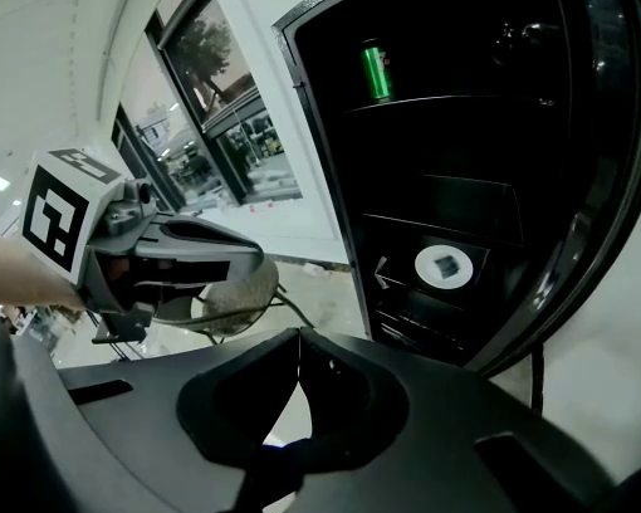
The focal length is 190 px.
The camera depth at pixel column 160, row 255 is 10.6 centimetres.
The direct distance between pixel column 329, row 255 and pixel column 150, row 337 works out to 160.7 centimetres.
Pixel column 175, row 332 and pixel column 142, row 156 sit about 244.9 centimetres from each other.
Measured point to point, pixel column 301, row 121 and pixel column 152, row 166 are 272.7 centimetres apart.
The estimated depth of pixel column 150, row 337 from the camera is 117.7 centimetres.
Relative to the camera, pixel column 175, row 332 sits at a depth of 117.2 centimetres.
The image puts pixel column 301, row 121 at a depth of 57.9 centimetres.
